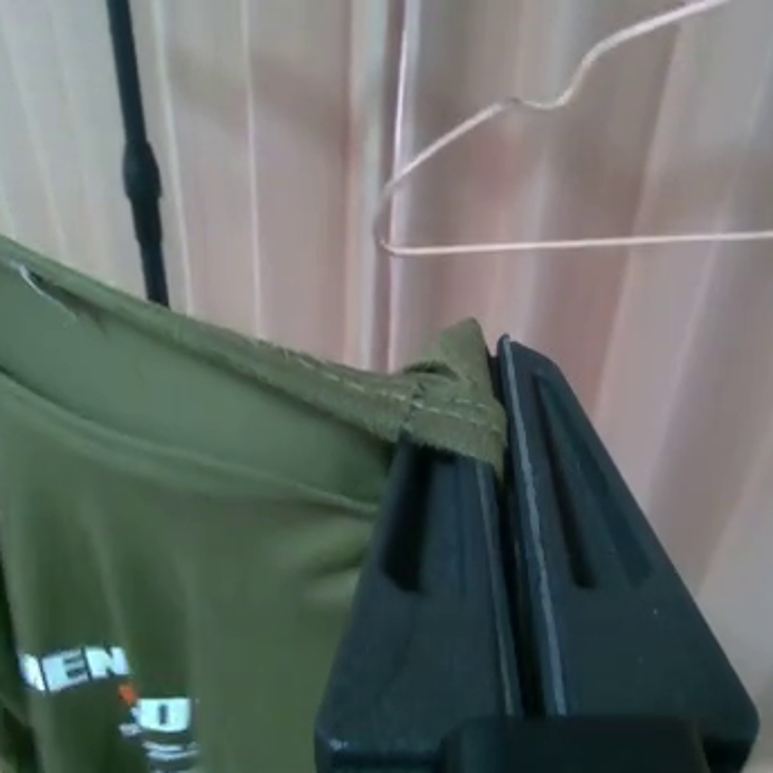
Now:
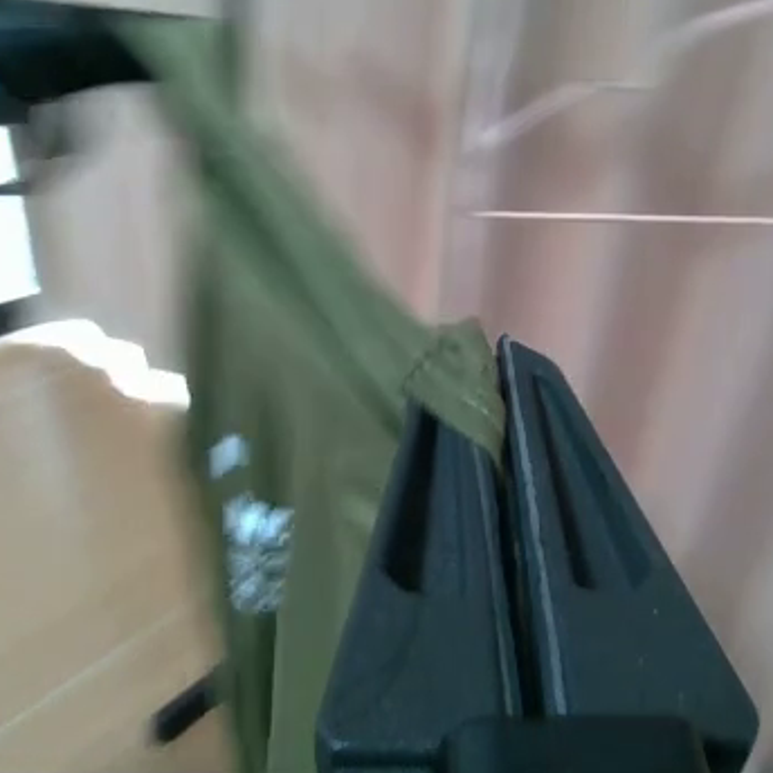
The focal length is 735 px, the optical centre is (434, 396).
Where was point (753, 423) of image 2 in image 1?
[696, 419]
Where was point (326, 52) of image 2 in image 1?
[231, 56]
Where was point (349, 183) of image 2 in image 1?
[266, 193]
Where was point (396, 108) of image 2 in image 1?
[309, 113]
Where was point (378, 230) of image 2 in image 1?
[301, 240]
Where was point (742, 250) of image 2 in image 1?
[674, 246]
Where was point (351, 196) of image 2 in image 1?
[269, 207]
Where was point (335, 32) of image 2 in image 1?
[238, 35]
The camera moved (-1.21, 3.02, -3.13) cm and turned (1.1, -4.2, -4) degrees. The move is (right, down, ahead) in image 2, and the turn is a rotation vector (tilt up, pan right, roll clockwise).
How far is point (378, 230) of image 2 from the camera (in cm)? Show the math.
Match in image 1: (301, 240)
Lens distortion: small
Corrected for the turn = (301, 240) rotated by (-1.1, 4.2, 4) degrees = (367, 249)
Disparity in y = 249 - 230 = 19 px
Pixels from centre = 249 - 396 = -147 px
Depth = (focal length × move down - pixels from centre × move ahead) / disparity = (735 × 3.02 - (-147) × (-3.13)) / 19 = (2219.7 - 460.11) / 19 = 1759.59 / 19 = 92.6 cm
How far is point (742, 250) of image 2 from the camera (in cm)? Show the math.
Match in image 1: (674, 246)
Lens distortion: small
Corrected for the turn = (674, 246) rotated by (-1.1, 4.2, 4) degrees = (744, 276)
Disparity in y = 276 - 250 = 26 px
Pixels from centre = 276 - 396 = -120 px
Depth = (focal length × move down - pixels from centre × move ahead) / disparity = (735 × 3.02 - (-120) × (-3.13)) / 26 = (2219.7 - 375.6) / 26 = 1844.1 / 26 = 70.9 cm
